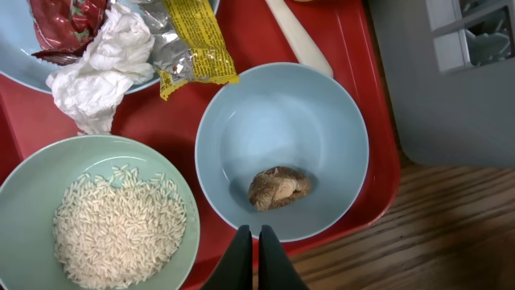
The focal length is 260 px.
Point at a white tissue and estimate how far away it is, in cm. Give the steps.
Location: (90, 84)
Opposite edges: (69, 115), (146, 27)
Size in pixels = √((146 - 69)² + (115 - 27)²) = 117 px
Physical size ≈ 7.8 cm
Depth = focal length · physical size / size in pixels = 260 · 7.8 / 117 = 17.3 cm
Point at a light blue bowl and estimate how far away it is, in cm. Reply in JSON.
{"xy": [283, 120], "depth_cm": 22.0}
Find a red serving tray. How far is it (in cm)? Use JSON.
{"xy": [154, 121], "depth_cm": 20.5}
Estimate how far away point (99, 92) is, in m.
0.170
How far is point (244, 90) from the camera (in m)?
0.194
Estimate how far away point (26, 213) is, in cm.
16.6
